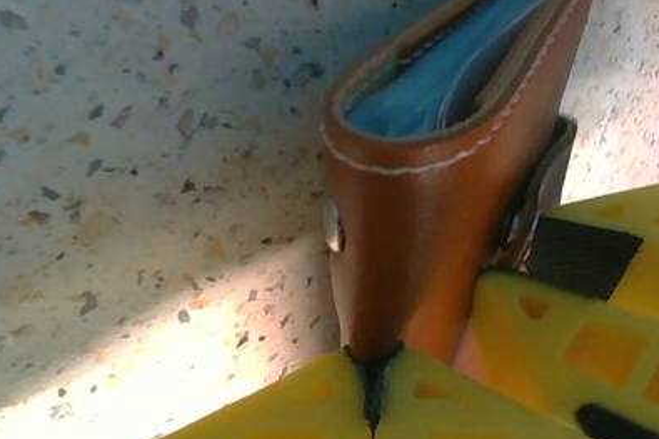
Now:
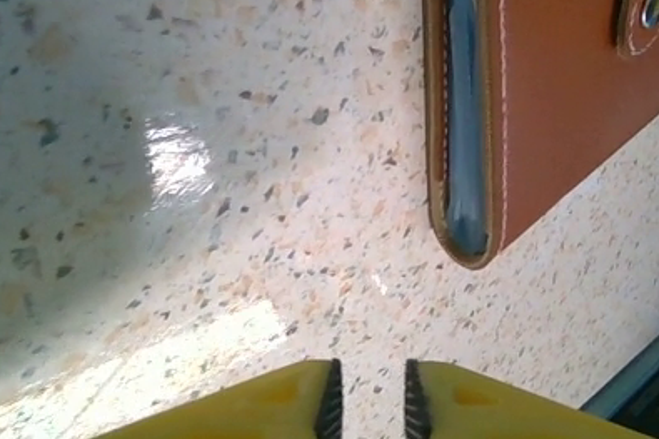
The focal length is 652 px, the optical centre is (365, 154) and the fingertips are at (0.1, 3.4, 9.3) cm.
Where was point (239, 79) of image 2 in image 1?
[262, 229]
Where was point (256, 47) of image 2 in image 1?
[278, 199]
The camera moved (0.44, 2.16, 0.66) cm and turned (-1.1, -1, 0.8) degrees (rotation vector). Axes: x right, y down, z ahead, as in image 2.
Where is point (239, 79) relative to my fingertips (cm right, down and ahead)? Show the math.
Match in image 1: (262, 229)
Lens distortion: small
With the camera's turn undone = (262, 229) rotated by (1.1, 1, -0.8) degrees = (275, 218)
Disparity in y = 218 − 79 = 139 px
Pixels from centre = 218 − 154 = 64 px
Depth = (focal length × move down − pixels from centre × move ahead) / disparity = (652 × 2.16 − 64 × 0.66) / 139 = (1408.32 − 42.24) / 139 = 1366.08 / 139 = 9.8 cm
Right of the camera = (x − centre x) × depth / focal length = (239 − 365) × 9.8 / 652 = -1.9 cm
Down from the camera = (y − centre y) × depth / focal length = (79 − 154) × 9.8 / 652 = -1.1 cm
From the fingertips = (right, down, depth) − fingertips = (-1.9, -1.1, 9.8) − (0.1, 3.4, 9.3) = (-2.0, -4.5, 0.5) cm
Would the fingertips close on that exact spot? no
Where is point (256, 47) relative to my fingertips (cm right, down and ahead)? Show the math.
Match in image 1: (278, 199)
Lens distortion: small
With the camera's turn undone = (278, 199) rotated by (1.1, 1, -0.8) degrees = (290, 187)
Disparity in y = 187 − 47 = 140 px
Pixels from centre = 187 − 154 = 33 px
Depth = (focal length × move down − pixels from centre × move ahead) / disparity = (652 × 2.16 − 33 × 0.66) / 140 = (1408.32 − 21.78) / 140 = 1386.54 / 140 = 9.9 cm
Right of the camera = (x − centre x) × depth / focal length = (256 − 365) × 9.9 / 652 = -1.7 cm
Down from the camera = (y − centre y) × depth / focal length = (47 − 154) × 9.9 / 652 = -1.6 cm
From the fingertips = (right, down, depth) − fingertips = (-1.7, -1.6, 9.9) − (0.1, 3.4, 9.3) = (-1.8, -5.0, 0.6) cm
Would the fingertips close on that exact spot? no
